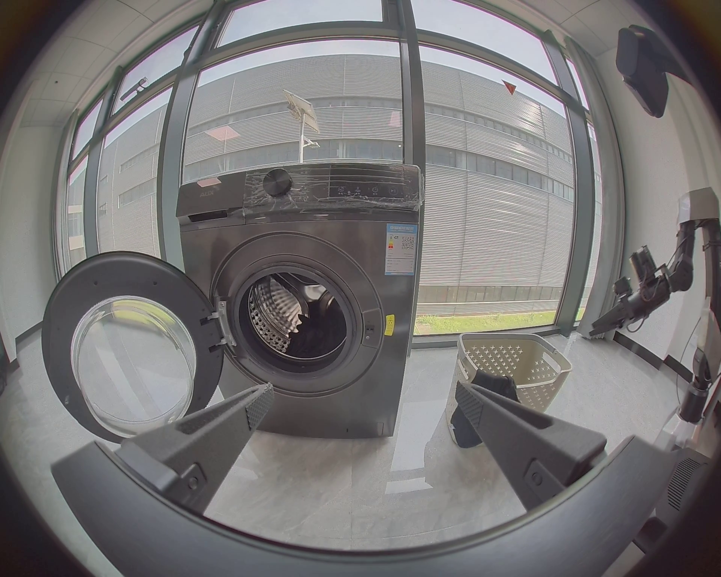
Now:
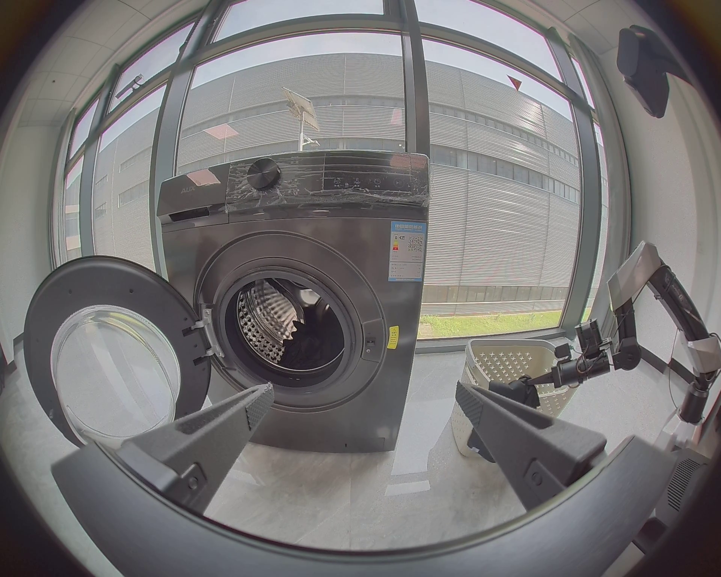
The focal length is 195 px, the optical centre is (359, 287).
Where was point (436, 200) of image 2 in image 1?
[435, 202]
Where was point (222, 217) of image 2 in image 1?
[239, 219]
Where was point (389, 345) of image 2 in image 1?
[386, 332]
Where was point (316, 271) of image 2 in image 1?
[322, 266]
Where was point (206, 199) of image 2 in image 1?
[224, 202]
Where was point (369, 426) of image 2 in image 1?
[368, 414]
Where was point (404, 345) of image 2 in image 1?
[400, 332]
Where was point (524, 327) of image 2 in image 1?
[519, 324]
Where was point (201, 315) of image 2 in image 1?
[217, 307]
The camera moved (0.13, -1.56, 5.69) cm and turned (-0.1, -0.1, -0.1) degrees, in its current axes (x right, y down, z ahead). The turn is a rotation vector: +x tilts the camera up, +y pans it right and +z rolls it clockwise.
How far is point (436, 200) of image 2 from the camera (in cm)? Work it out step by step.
Same point in image 1: (435, 202)
Lens distortion: too large to triangulate
Depth ≈ 89.8 cm
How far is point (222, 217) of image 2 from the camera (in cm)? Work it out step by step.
Same point in image 1: (239, 219)
Lens distortion: too large to triangulate
Depth ≈ 31.2 cm
